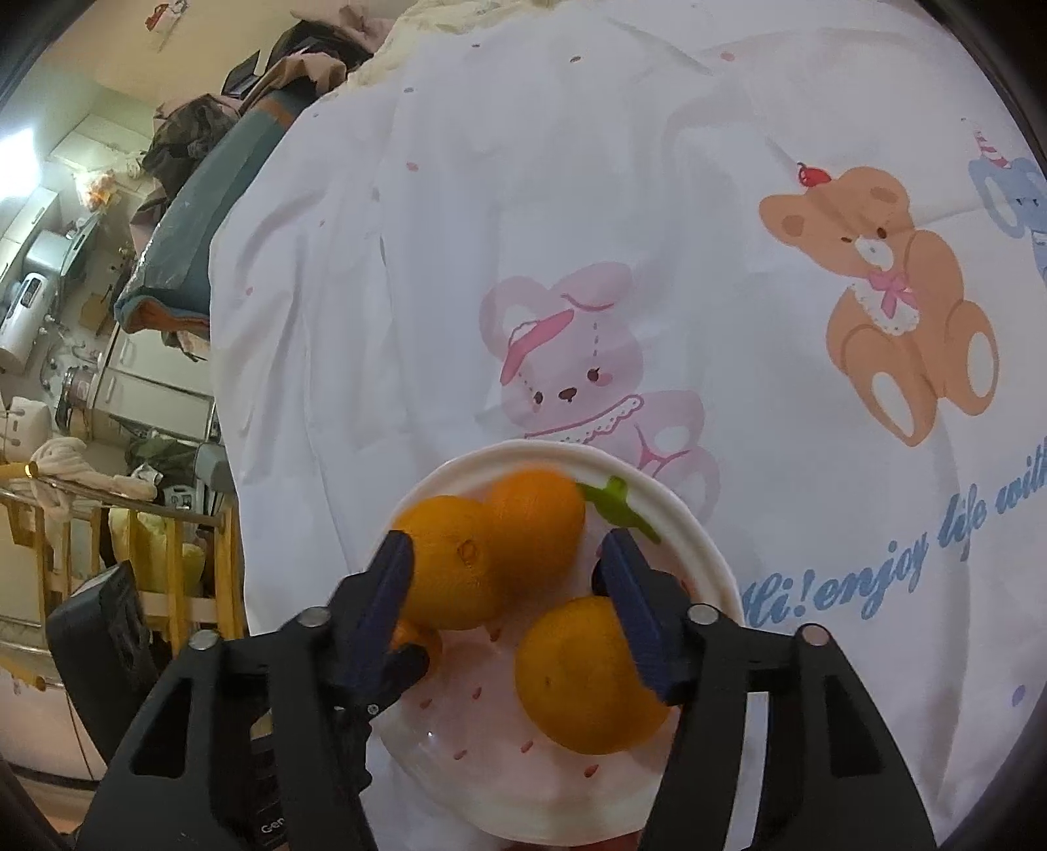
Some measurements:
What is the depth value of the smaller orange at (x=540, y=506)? 14.6 cm.
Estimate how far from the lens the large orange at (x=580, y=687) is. 10.9 cm.
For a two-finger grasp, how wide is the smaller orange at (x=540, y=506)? 3.4 cm.
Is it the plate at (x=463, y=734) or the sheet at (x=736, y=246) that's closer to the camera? The sheet.
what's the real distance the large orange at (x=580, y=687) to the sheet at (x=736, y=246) 18.6 cm.
